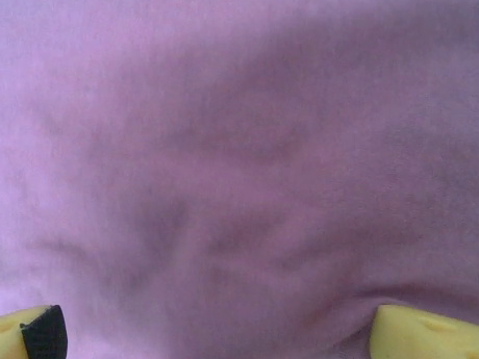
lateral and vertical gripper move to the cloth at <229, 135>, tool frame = 0.3 cm right and 3.3 cm up
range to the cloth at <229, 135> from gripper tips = 4.8 cm
